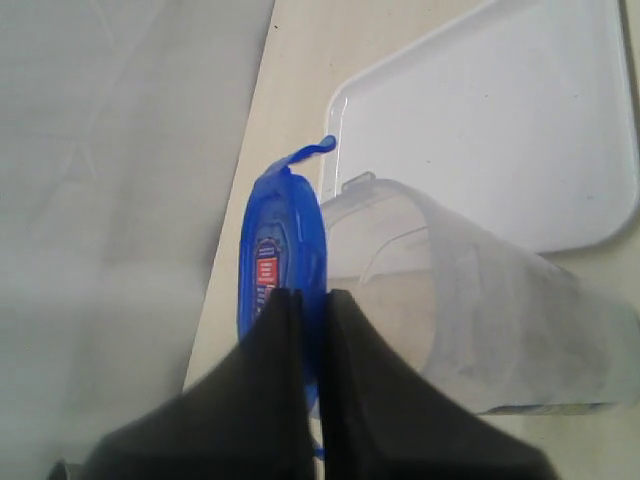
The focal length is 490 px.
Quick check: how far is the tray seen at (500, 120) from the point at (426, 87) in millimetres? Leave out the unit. 83
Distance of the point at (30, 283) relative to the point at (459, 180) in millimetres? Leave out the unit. 421
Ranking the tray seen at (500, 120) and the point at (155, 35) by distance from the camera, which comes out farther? point at (155, 35)
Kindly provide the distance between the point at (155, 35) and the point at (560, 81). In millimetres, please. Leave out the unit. 449
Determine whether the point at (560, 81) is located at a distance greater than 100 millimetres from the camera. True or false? True.
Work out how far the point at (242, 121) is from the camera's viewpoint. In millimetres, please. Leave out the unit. 643
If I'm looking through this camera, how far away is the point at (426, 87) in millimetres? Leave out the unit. 394
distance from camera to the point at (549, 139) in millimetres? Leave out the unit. 298
